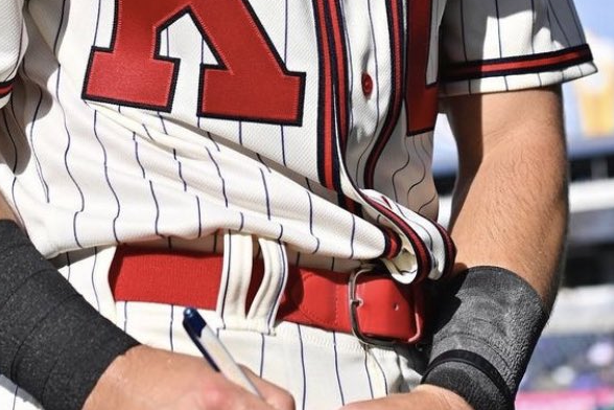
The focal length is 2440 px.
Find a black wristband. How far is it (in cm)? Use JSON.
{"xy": [24, 319], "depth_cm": 149.8}
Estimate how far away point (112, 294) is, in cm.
154.9
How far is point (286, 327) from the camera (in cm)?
156.7
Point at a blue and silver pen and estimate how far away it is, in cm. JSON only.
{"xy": [215, 350], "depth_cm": 146.6}
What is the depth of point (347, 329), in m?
1.600
